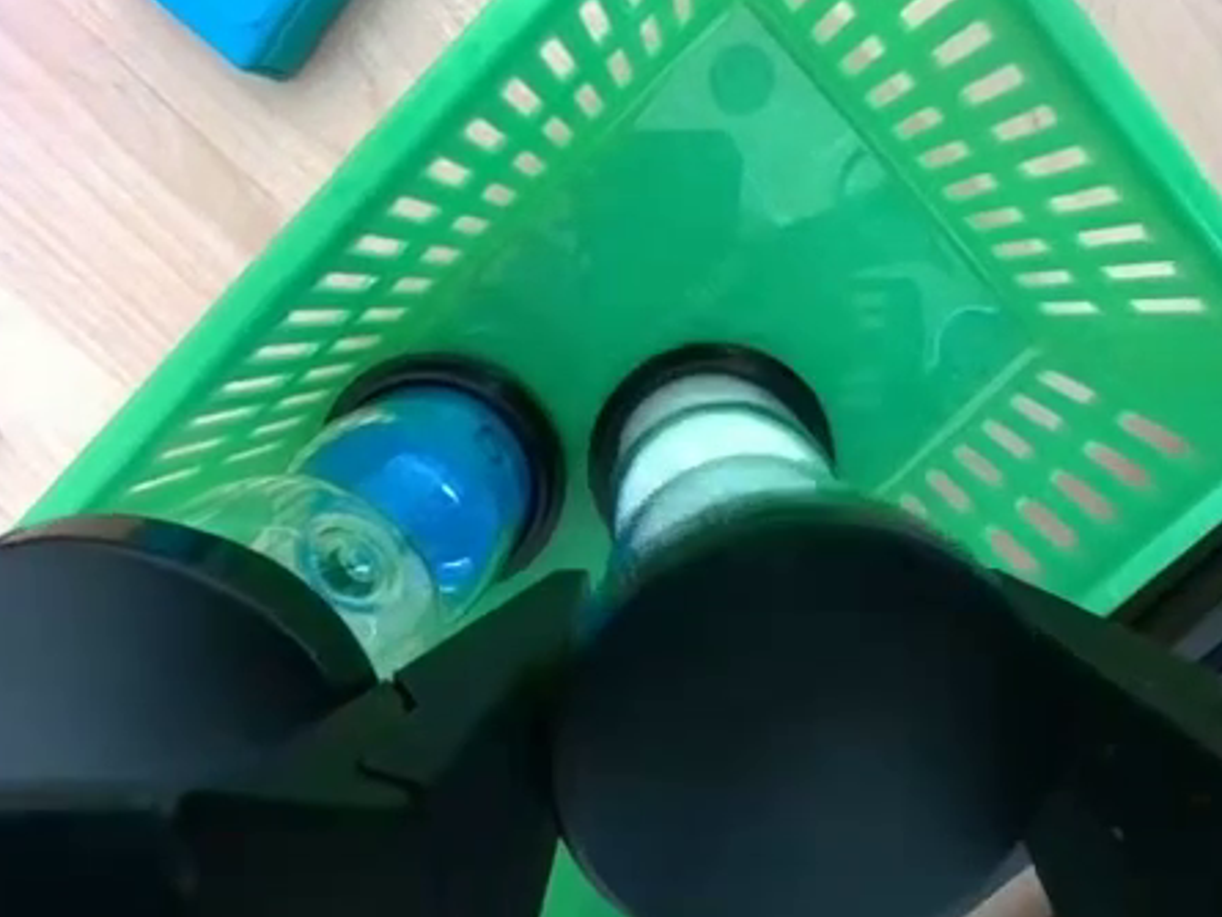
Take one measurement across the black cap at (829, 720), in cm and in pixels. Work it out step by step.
Actual size: about 4.0 cm
Opposite edges: (558, 720), (1028, 720)
Size in the image = 1028 - 558 = 470 px
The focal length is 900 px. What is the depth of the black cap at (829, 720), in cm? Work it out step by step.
Depth = focal length * actual size / size in the image = 900 * 4.0 / 470 = 7.7 cm
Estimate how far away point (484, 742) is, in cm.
6.9
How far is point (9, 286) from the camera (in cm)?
16.7
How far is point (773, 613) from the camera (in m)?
0.073
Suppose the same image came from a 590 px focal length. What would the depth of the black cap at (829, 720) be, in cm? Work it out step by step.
Depth = focal length * actual size / size in the image = 590 * 4.0 / 470 = 5.0 cm
